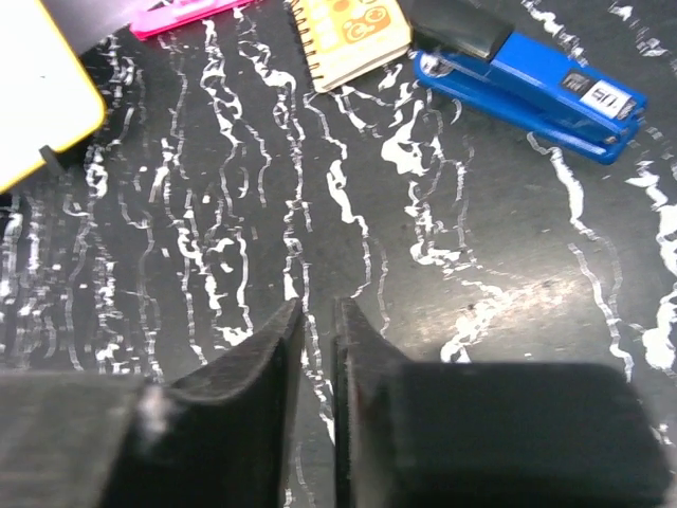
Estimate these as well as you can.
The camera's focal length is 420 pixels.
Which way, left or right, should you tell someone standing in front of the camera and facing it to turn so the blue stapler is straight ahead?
Left.

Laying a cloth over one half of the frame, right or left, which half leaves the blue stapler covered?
Right.

